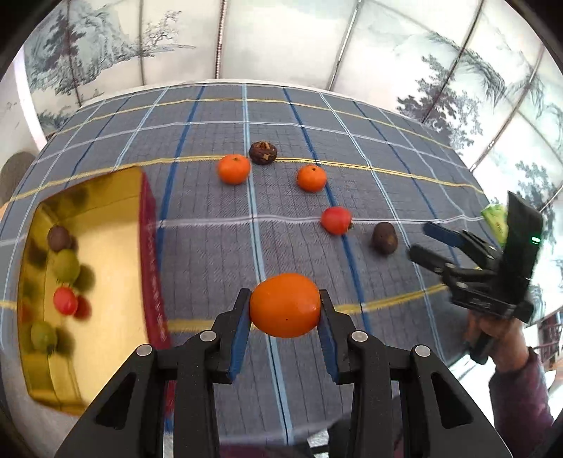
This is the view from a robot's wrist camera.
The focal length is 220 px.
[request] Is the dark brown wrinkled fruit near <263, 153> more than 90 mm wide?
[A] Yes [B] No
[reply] B
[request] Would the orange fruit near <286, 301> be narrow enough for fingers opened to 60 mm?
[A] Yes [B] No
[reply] A
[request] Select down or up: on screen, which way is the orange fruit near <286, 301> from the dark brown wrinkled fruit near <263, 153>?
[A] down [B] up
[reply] A
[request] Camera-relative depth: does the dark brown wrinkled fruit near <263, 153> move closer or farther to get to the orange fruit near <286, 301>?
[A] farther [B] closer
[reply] B
